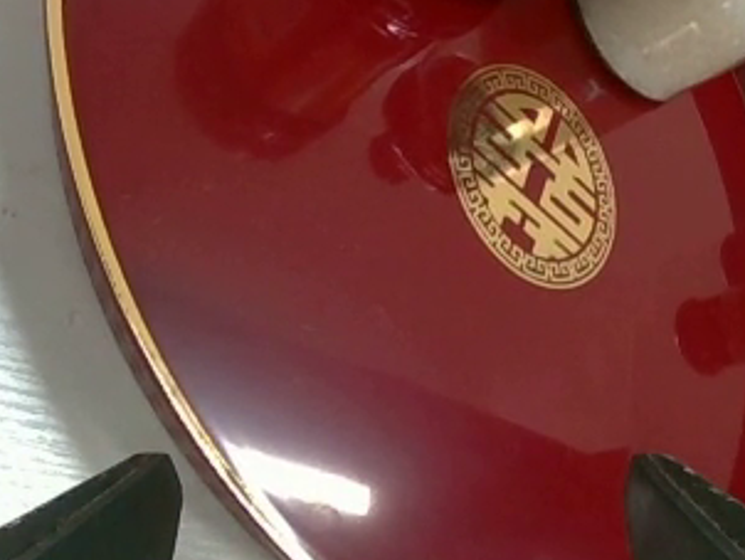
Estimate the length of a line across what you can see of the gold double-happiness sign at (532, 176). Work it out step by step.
True size ≈ 7.0 cm
Opposite edges: (479, 70), (585, 282)
Apparent size = √((585 − 479)² + (282 − 70)²) = 237 px
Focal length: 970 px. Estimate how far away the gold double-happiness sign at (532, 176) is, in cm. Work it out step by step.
Distance = focal length × true size ÷ apparent size = 970 × 7.0 ÷ 237 = 28.6 cm
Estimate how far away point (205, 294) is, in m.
0.21
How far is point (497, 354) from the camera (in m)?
0.26
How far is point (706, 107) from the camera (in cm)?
36.0
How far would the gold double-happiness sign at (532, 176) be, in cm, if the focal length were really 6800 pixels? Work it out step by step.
Distance = focal length × true size ÷ apparent size = 6800 × 7.0 ÷ 237 = 200.8 cm
